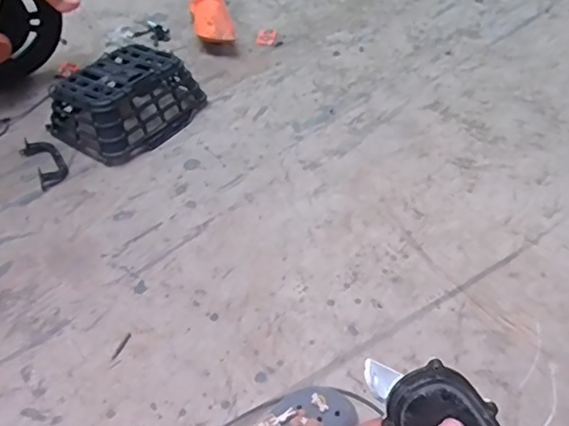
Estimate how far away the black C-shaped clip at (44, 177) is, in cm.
116.0
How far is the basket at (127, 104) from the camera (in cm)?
123.1
